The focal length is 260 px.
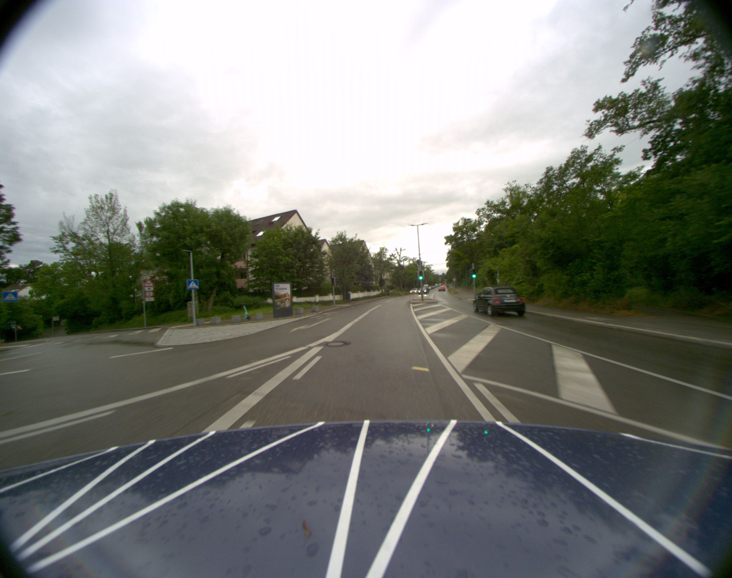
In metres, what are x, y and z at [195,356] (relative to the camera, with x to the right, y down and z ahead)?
(-5.10, 1.92, 7.64)

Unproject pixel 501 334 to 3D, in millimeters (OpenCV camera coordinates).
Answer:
(4601, 1469, 8810)

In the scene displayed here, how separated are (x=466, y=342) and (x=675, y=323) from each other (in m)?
8.65

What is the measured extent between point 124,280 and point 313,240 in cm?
2410

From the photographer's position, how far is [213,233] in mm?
22056

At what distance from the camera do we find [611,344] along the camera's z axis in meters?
12.0

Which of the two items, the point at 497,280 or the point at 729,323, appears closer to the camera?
the point at 729,323

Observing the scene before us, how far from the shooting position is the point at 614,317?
11.2m

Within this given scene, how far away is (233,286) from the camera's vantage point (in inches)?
1125

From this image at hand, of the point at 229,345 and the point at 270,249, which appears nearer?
the point at 229,345

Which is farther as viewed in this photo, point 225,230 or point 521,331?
point 225,230

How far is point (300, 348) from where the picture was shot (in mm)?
7633

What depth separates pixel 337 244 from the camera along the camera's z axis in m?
35.7

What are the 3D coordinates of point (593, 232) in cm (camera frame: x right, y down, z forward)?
(1080, -285, 1230)

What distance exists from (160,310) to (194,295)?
7.77 metres

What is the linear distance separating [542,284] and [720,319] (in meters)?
7.05

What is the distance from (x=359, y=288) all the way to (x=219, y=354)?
36.0 metres

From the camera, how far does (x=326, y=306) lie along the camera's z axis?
27867mm

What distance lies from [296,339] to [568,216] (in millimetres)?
15613

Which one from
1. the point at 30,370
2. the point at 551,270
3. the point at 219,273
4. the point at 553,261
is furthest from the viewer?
the point at 219,273

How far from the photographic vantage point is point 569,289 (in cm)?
1493

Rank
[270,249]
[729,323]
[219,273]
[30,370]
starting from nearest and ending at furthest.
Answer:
[30,370] → [729,323] → [219,273] → [270,249]

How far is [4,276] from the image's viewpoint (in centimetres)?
1847
